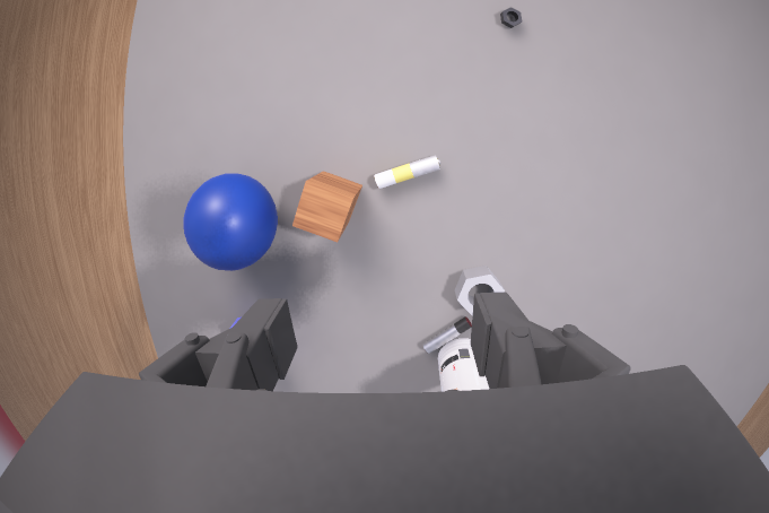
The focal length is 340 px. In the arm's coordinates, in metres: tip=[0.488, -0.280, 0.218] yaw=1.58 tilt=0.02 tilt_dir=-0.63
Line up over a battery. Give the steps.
Battery: pixel (408, 172)
Going straight down, the gripper lands at: (394, 216)
Offset right in the picture ≈ 0.011 m
Offset up in the picture ≈ 0.034 m
Picture right, in the arm's axes = (cos(yaw), sin(yaw)) = (cos(1.58), sin(1.58)) = (-0.009, 1.000)
Picture up, in the arm's axes = (-sin(yaw), cos(yaw)) = (-1.000, -0.009)
Move = offset right × picture right + offset up × picture up = 0.011 × (-0.009, 1.000) + 0.034 × (-1.000, -0.009) = (-0.034, 0.011) m
New position = tip + move = (0.488, -0.280) + (-0.034, 0.011) = (0.454, -0.269) m
Distance to move = √((-0.034)² + 0.011²) = 0.036 m
Lined up before the move (within 0.02 m)? 0.036 ≥ 0.02, so no
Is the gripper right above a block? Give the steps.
Block: pixel (326, 205)
Going straight down, the gripper lands at: (394, 216)
Offset right in the picture ≈ -0.037 m
Offset up in the picture ≈ 0.021 m
Picture right, in the arm's axes = (cos(yaw), sin(yaw)) = (cos(1.58), sin(1.58)) = (-0.009, 1.000)
Picture up, in the arm's axes = (-sin(yaw), cos(yaw)) = (-1.000, -0.009)
Move = offset right × picture right + offset up × picture up = -0.037 × (-0.009, 1.000) + 0.021 × (-1.000, -0.009) = (-0.021, -0.037) m
New position = tip + move = (0.488, -0.280) + (-0.021, -0.037) = (0.467, -0.317) m
Distance to move = √((-0.021)² + (-0.037)²) = 0.043 m
Lined up (within 0.02 m)? 0.043 ≥ 0.02, so no
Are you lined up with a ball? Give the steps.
Ball: pixel (230, 222)
Going straight down, the gripper lands at: (394, 216)
Offset right in the picture ≈ -0.094 m
Offset up in the picture ≈ 0.020 m
Picture right, in the arm's axes = (cos(yaw), sin(yaw)) = (cos(1.58), sin(1.58)) = (-0.009, 1.000)
Picture up, in the arm's axes = (-sin(yaw), cos(yaw)) = (-1.000, -0.009)
Move = offset right × picture right + offset up × picture up = -0.094 × (-0.009, 1.000) + 0.020 × (-1.000, -0.009) = (-0.019, -0.094) m
New position = tip + move = (0.488, -0.280) + (-0.019, -0.094) = (0.469, -0.374) m
Distance to move = √((-0.019)² + (-0.094)²) = 0.096 m
Lined up (within 0.02 m)? 0.096 ≥ 0.02, so no
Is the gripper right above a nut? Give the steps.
Nut: pixel (472, 279)
Going straight down, the gripper lands at: (394, 216)
Offset right in the picture ≈ 0.057 m
Offset up in the picture ≈ -0.044 m
Picture right, in the arm's axes = (cos(yaw), sin(yaw)) = (cos(1.58), sin(1.58)) = (-0.009, 1.000)
Picture up, in the arm's axes = (-sin(yaw), cos(yaw)) = (-1.000, -0.009)
Move = offset right × picture right + offset up × picture up = 0.057 × (-0.009, 1.000) + (-0.044) × (-1.000, -0.009) = (0.043, 0.057) m
New position = tip + move = (0.488, -0.280) + (0.043, 0.057) = (0.531, -0.223) m
Distance to move = √(0.043² + 0.057²) = 0.071 m
Lined up (within 0.02 m)? 0.071 ≥ 0.02, so no
